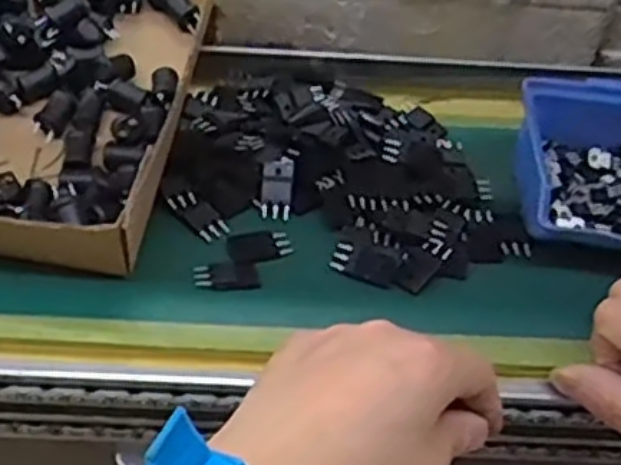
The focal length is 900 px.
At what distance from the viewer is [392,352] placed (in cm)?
33.2

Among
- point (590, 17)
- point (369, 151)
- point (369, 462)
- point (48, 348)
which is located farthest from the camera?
point (590, 17)

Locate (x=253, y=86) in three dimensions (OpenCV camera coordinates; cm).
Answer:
(-3.2, -8.2, 50.3)

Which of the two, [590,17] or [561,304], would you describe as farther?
[590,17]

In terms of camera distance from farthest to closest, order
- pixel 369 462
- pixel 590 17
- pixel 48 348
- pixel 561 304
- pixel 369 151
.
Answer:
pixel 590 17
pixel 369 151
pixel 561 304
pixel 48 348
pixel 369 462

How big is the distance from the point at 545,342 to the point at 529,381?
0.73 inches

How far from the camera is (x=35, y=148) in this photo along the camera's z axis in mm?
449

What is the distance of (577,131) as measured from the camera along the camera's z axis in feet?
1.597

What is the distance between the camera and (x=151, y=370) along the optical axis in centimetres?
38.4

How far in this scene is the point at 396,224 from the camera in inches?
17.43

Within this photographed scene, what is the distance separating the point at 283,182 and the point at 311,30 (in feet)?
0.619

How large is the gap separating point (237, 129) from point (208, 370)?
0.145 m

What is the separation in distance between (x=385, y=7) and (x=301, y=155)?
0.182 metres

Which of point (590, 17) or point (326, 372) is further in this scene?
point (590, 17)

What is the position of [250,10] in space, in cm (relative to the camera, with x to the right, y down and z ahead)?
(-4.0, -14.8, 59.7)

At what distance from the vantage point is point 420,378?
327 millimetres

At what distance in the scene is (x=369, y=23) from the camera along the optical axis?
605 millimetres

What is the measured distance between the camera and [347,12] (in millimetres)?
599

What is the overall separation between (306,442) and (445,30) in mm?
376

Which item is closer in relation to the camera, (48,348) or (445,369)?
(445,369)

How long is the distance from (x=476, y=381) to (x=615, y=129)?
0.195m

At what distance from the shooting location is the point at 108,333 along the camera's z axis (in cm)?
38.7

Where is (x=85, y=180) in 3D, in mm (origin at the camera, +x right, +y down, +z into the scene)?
(-108, -25, 426)
